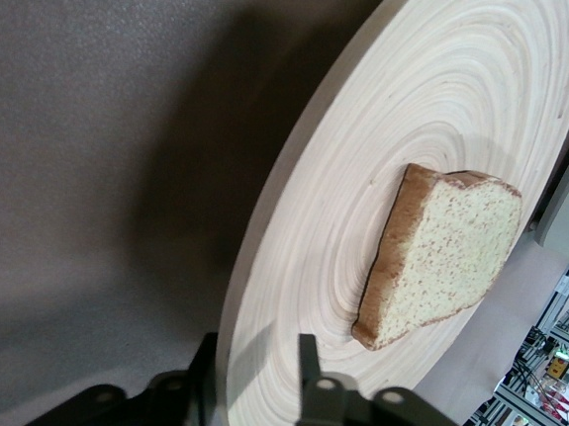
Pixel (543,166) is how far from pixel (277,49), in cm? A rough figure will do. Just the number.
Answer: 26
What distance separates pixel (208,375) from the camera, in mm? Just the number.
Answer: 138
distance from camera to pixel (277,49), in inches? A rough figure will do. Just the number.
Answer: 5
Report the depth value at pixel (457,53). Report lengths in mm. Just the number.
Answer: 178
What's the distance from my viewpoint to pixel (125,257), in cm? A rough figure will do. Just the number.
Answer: 13
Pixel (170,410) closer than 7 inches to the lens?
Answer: Yes.
